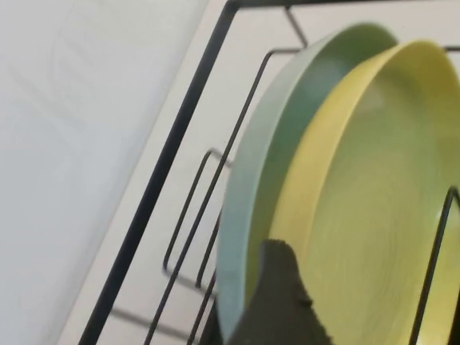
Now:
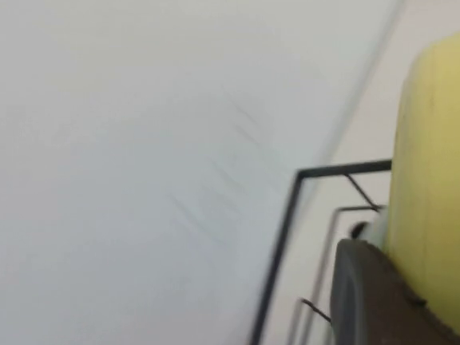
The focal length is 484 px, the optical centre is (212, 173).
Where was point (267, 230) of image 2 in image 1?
[116, 134]
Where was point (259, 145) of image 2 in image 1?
[96, 43]
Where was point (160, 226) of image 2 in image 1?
out of view
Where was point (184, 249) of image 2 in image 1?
[18, 160]
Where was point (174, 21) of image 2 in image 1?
out of view
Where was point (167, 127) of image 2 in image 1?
out of view
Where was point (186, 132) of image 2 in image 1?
[2, 28]
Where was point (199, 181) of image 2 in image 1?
[26, 84]
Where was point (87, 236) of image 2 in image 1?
out of view
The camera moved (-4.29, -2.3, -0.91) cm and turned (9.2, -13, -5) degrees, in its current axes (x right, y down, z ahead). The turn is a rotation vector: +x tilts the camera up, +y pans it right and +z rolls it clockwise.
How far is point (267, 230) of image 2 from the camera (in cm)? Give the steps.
Same point in image 1: (116, 134)
Lens distortion: small
Corrected for the turn = (116, 134) rotated by (-9.2, 13, 5) degrees = (227, 209)
Disparity in x = 227 - 267 = -40 px
Pixels from centre = 227 - 212 = 15 px
Depth = (focal length * move right - pixels from centre * move ahead) / disparity = (484 * (-4.29) - 15 * (-0.91)) / (-40) = (-2076.36 - (-13.65)) / (-40) = -2062.71 / (-40) = 51.6 cm
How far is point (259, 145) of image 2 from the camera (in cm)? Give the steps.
Same point in image 1: (96, 43)
Lens distortion: small
Corrected for the turn = (96, 43) rotated by (-9.2, 13, 5) degrees = (218, 122)
Disparity in x = 218 - 259 = -41 px
Pixels from centre = 218 - 212 = 6 px
Depth = (focal length * move right - pixels from centre * move ahead) / disparity = (484 * (-4.29) - 6 * (-0.91)) / (-41) = (-2076.36 - (-5.46)) / (-41) = -2070.9 / (-41) = 50.5 cm
